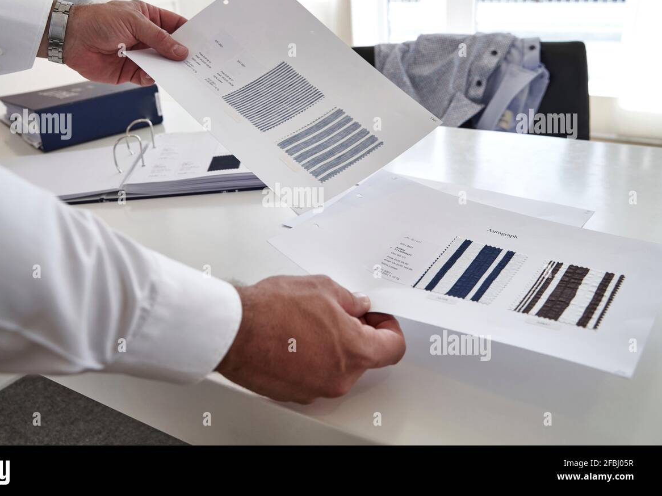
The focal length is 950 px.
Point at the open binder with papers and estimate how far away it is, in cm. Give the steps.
Pixel: (138, 168)
Edge pixels: (5, 166), (254, 175)
Apparent size = sqrt((254 - 5)**2 + (175 - 166)**2) = 249 px
Physical size ~ 34.3 cm
Depth = focal length * physical size / apparent size = 950 * 34.3 / 249 = 130.9 cm
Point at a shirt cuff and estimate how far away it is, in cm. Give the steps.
Pixel: (182, 327)
Edge pixels: (145, 375), (218, 280)
Apparent size = sqrt((218 - 145)**2 + (375 - 280)**2) = 120 px
Physical size ~ 9.5 cm
Depth = focal length * physical size / apparent size = 950 * 9.5 / 120 = 75.2 cm
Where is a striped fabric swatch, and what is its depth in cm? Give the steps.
Pixel: (570, 294)
Edge pixels: (521, 297), (617, 291)
Apparent size = sqrt((617 - 521)**2 + (297 - 291)**2) = 96 px
Physical size ~ 8.4 cm
Depth = focal length * physical size / apparent size = 950 * 8.4 / 96 = 83.1 cm
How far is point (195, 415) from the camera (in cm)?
83.7
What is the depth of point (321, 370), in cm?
76.1
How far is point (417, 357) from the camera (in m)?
0.825
